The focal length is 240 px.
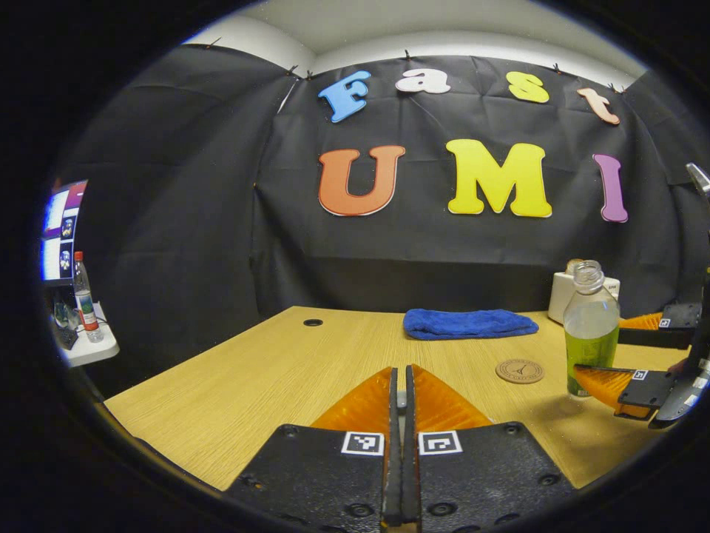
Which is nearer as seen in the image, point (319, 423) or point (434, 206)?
point (319, 423)

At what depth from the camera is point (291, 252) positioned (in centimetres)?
82.1

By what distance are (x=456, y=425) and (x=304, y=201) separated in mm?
833

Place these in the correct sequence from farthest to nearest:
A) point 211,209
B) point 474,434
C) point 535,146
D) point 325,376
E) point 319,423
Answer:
point 211,209
point 535,146
point 325,376
point 319,423
point 474,434

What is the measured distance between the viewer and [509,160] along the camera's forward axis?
0.548m

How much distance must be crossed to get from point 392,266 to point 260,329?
0.423 metres

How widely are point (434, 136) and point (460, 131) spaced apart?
0.092 meters

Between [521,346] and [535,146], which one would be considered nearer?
[521,346]

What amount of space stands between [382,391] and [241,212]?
88.7 centimetres

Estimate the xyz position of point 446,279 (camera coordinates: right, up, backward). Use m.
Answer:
(0.260, -0.042, -0.638)

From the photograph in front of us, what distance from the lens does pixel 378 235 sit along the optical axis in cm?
70.7

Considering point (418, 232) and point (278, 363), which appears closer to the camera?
point (278, 363)

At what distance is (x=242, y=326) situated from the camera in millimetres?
811

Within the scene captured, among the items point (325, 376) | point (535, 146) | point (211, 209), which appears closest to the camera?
point (325, 376)

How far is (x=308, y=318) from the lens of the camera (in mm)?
664

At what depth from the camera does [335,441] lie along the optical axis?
63 millimetres

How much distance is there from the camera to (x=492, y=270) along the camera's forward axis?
59.0 centimetres

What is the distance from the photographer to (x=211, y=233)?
2.337 feet

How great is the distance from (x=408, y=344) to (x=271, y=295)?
59.3cm

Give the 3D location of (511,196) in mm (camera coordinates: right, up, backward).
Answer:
(451, 245, -559)

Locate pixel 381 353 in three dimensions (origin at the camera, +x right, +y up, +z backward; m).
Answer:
(0.047, -0.192, -0.430)

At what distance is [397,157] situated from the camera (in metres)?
0.692

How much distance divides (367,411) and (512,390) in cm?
29.3
